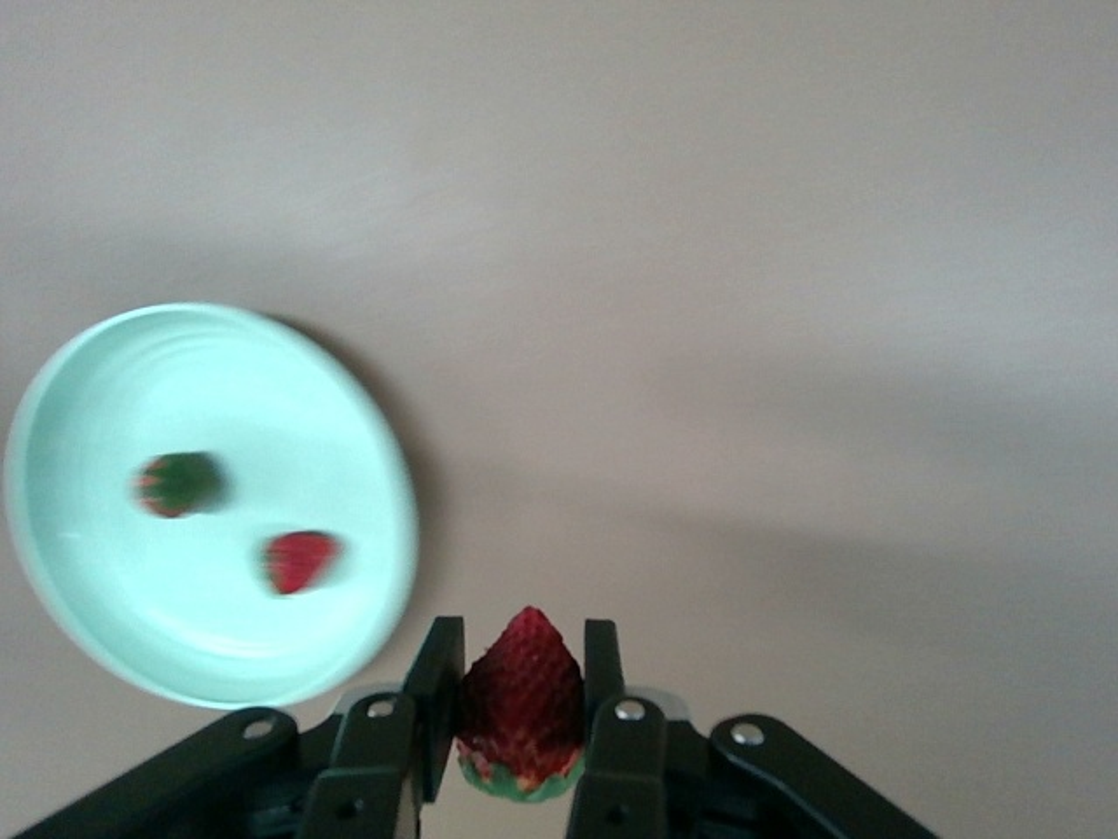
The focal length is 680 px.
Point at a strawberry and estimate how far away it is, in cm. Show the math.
Location: (521, 733)
Endpoints: (520, 612), (520, 799)
Size in pixels = 799 - 612 = 187 px
True size ≈ 4.0 cm
Depth = focal length * true size / size in pixels = 680 * 4.0 / 187 = 14.5 cm
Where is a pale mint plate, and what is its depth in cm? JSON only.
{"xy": [168, 602], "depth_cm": 34.8}
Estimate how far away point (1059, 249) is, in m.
0.274
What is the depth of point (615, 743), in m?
0.108
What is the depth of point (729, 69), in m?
0.276
